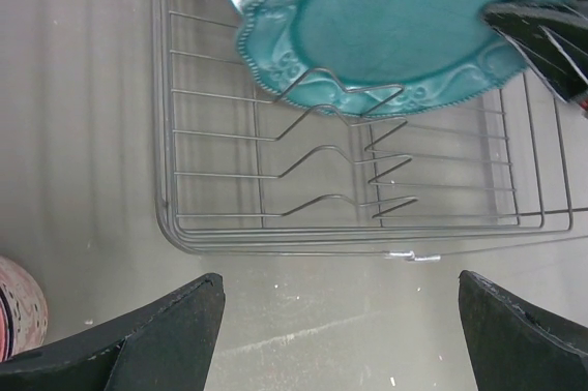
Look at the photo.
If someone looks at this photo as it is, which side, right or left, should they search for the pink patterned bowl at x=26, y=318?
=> Left
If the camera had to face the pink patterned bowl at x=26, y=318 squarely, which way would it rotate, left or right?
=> Left
